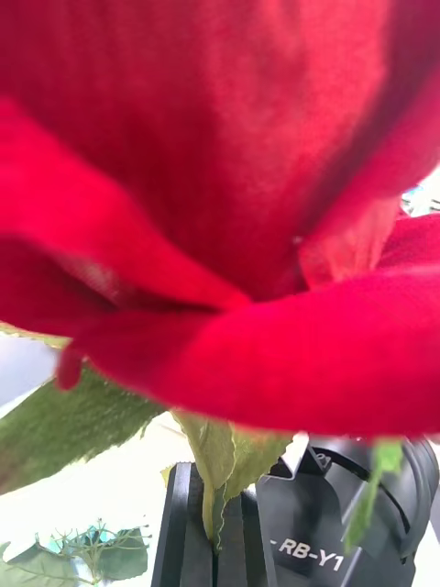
* **distance from camera to the surface at column 20, row 513:** 42.4 centimeters.
* **distance between the surface at column 132, row 486 and the surface at column 164, row 439:** 11.5 centimeters.
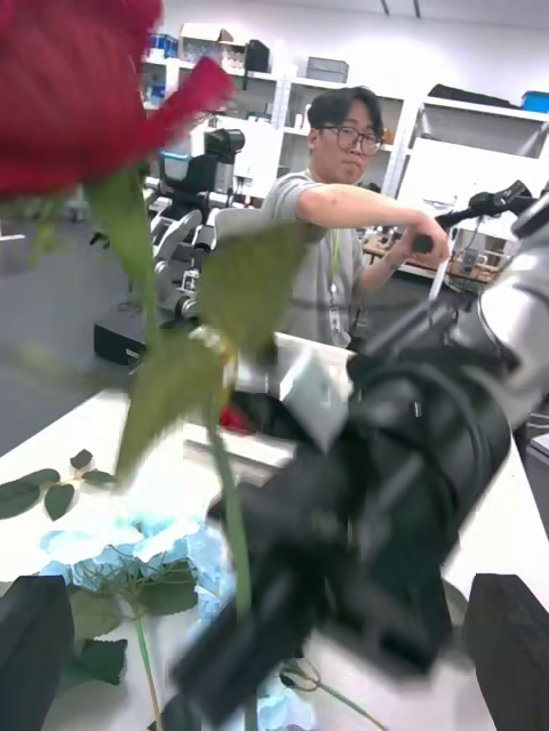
* **distance from camera to the surface at column 280, row 34:** 536.8 centimeters.
* **distance between the surface at column 263, row 163 and the surface at column 280, row 34:** 363.1 centimeters.
